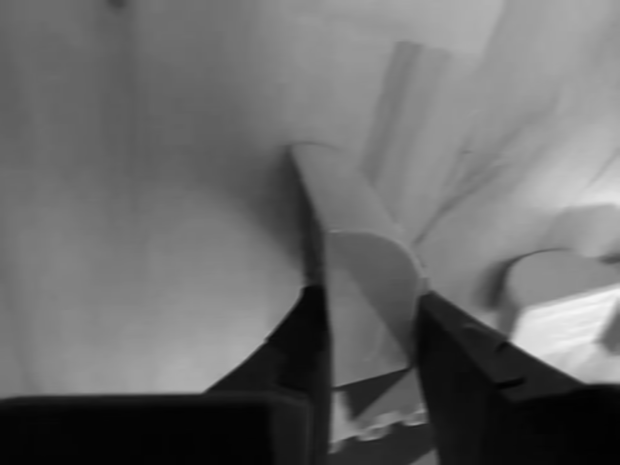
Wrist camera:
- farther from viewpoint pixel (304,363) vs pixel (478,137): Pixel (478,137).
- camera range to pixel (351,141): 0.098 meters.
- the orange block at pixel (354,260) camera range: 0.080 meters.
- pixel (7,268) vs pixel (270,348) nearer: Pixel (270,348).
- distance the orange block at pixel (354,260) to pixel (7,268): 0.078 meters.
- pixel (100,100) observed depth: 0.082 meters.
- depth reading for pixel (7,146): 0.083 meters.
